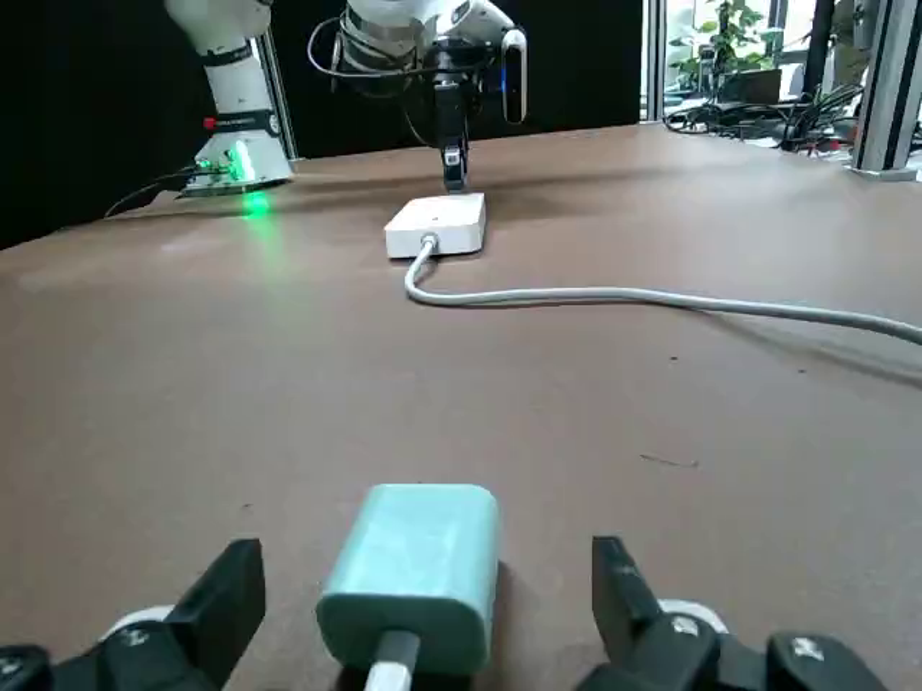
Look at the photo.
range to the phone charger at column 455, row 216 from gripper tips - 40.9 centimeters
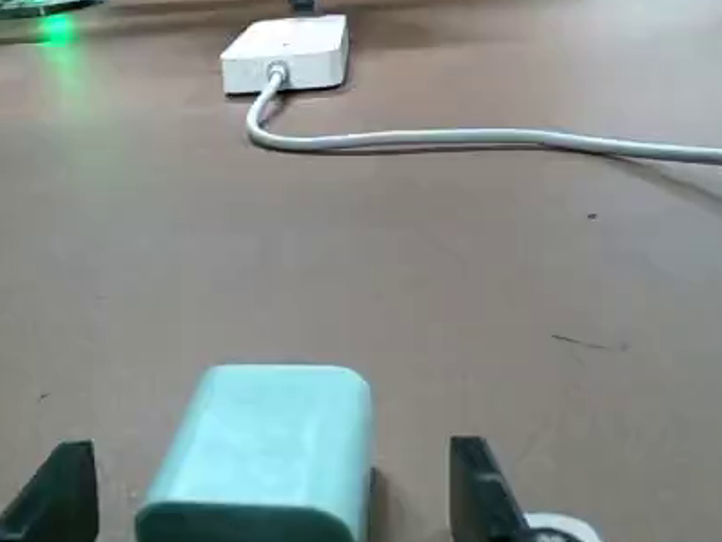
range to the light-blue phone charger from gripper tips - 3.0 centimeters
